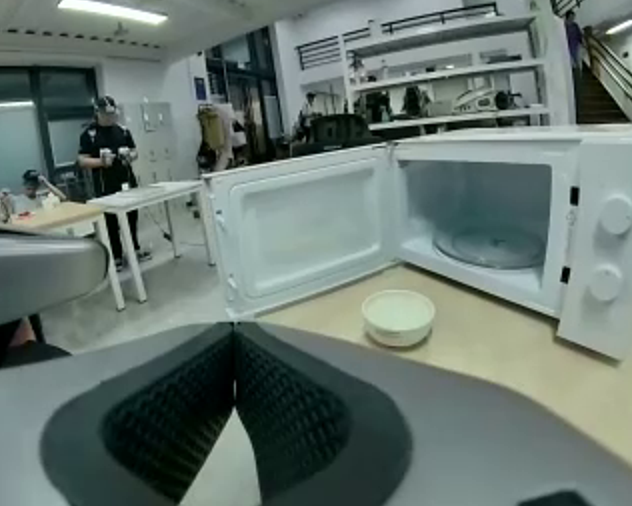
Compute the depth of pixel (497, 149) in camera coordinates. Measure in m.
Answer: About 0.402 metres
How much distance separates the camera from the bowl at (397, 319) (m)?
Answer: About 0.439 metres
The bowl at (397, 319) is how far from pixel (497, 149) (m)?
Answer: About 0.271 metres
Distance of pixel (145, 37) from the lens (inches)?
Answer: About 123.3 inches
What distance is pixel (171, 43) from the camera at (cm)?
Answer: About 360.5 centimetres
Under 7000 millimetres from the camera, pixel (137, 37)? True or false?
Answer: True
